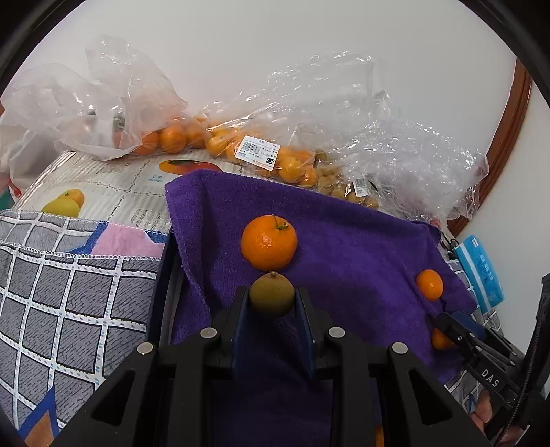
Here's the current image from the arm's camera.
If I'm looking through this camera, how far away is the greenish fruit at pixel column 272, row 298, in cm? A rough figure will do. Reply in plain English.
Answer:
In camera coordinates, the greenish fruit at pixel column 272, row 298 has a depth of 11 centimeters.
The surface at column 352, row 357 vs the surface at column 379, row 115, which is nearer the lens? Reply in plain English.
Answer:
Of the surface at column 352, row 357 and the surface at column 379, row 115, the camera is closer to the surface at column 352, row 357.
What is the depth value of the surface at column 360, row 359, in cm? A rough figure will do. Reply in plain English.
Answer:
The distance between the lens and the surface at column 360, row 359 is 6 centimeters.
